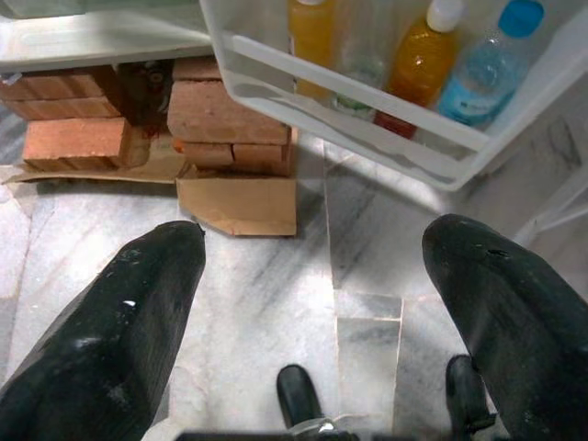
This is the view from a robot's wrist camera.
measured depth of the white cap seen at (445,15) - 0.335 meters
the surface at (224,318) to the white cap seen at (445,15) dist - 0.594 meters
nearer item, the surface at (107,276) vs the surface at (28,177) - the surface at (107,276)
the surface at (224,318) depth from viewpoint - 0.711 meters
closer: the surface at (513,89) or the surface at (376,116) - the surface at (513,89)
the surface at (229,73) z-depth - 0.474 meters
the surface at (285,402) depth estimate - 0.647 meters
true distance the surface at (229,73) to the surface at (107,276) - 0.455 meters
